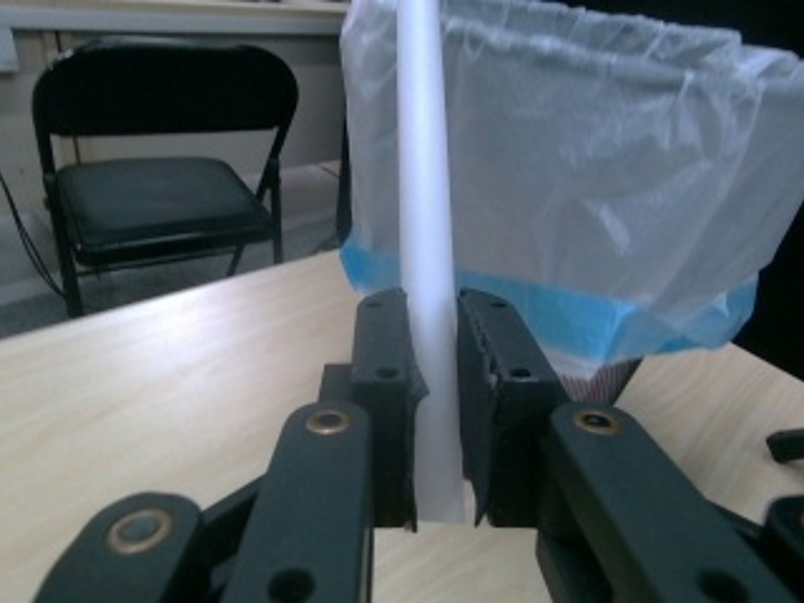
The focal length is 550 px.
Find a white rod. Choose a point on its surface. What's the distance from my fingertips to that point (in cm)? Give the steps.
Where the fingertips would meet: at (426, 338), depth ≈ 11.4 cm
White rod: at (420, 94), depth ≈ 15.0 cm
Forward = object depth - fingertip depth = 15.0 - 11.4 = 3.6 cm
Right of the fingertips ≈ 0.2 cm
Down from the fingertips ≈ -6.5 cm
Total distance = sqrt(forward^2 + right^2 + down^2) = sqrt(3.6^2 + 0.2^2 + (-6.5)^2) = 7.4 cm
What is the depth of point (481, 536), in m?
0.333
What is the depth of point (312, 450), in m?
0.066
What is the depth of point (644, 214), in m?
0.207
